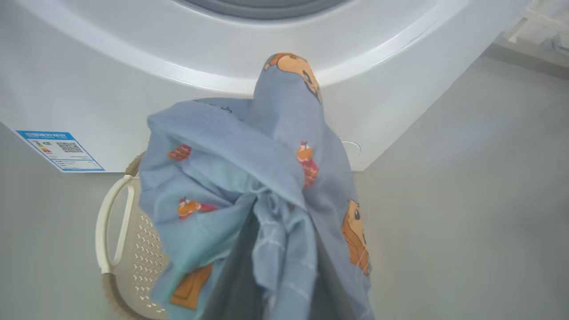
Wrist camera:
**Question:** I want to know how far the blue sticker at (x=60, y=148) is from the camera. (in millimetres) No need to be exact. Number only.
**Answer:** 305

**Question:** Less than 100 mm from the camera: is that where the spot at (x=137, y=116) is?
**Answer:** No

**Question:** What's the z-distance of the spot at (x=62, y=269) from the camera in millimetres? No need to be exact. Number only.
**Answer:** 305

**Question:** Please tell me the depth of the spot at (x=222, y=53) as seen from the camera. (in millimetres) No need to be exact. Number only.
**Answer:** 234

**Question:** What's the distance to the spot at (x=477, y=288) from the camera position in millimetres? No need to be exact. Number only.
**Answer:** 417

